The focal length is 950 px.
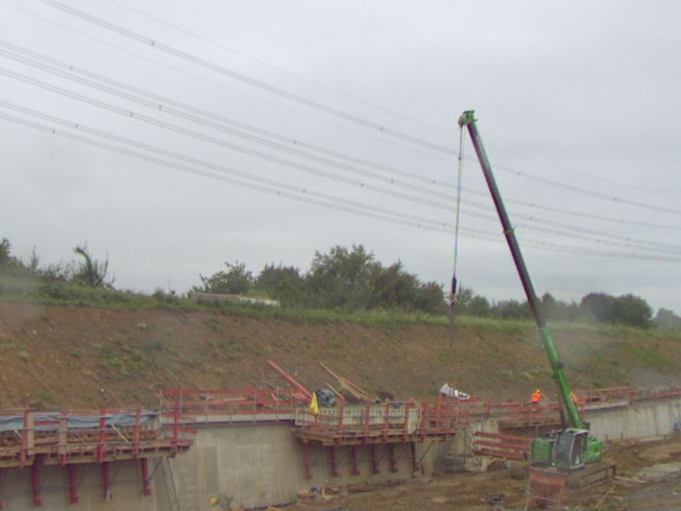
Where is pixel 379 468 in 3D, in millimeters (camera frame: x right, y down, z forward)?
(2081, 11003, 51972)

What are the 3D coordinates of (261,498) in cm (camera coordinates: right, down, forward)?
(-368, 1118, 4500)

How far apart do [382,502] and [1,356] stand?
18.2m

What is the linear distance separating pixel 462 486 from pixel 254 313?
20.1 metres

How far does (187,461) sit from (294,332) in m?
21.0

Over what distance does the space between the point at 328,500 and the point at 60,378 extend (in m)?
13.3

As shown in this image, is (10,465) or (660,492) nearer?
(10,465)

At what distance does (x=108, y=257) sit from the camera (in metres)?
62.7

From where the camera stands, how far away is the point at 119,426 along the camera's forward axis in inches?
1526

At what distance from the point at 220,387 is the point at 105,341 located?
649 centimetres

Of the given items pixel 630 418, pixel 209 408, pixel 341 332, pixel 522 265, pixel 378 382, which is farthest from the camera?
pixel 630 418

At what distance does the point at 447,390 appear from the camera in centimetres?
6447

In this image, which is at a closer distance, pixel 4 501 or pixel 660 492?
pixel 4 501

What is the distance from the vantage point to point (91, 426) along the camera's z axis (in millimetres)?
37759

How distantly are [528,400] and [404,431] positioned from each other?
891 inches

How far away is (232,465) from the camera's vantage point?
44.0 m

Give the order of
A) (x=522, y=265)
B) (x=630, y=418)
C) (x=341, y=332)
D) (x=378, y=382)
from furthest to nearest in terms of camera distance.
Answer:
(x=630, y=418) > (x=341, y=332) > (x=378, y=382) > (x=522, y=265)

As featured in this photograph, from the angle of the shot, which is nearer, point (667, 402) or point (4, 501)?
point (4, 501)

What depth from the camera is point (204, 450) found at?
42.9 m

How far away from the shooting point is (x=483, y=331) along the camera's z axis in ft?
263

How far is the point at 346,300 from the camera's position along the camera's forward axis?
7841 centimetres

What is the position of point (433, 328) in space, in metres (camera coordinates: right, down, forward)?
(6.82, 5.38, 75.13)

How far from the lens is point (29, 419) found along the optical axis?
32976mm
